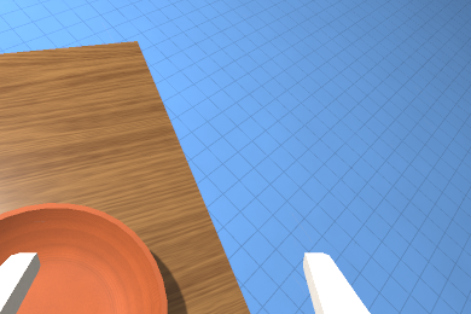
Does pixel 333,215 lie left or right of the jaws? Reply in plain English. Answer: In this image, pixel 333,215 sits on the gripper's right.
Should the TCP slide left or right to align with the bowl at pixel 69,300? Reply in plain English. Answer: For alignment with the bowl at pixel 69,300, the direction of travel is left.
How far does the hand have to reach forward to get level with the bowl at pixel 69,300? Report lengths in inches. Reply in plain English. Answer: The forward offset of the bowl at pixel 69,300 from the gripper's fingertips along the tool axis is 2.8 in.
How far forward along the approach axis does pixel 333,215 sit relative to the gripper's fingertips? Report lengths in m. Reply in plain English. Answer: Along where the gripper points, the separation between its tips and pixel 333,215 is 0.154 m.
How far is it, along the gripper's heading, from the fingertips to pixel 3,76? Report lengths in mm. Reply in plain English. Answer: Looking down the gripper's axis, the fingertips are behind pixel 3,76 by 196 mm.
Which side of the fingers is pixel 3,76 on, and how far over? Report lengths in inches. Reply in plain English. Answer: For the fingers to line up with pixel 3,76, the hand should shift 5.7 in to the left.
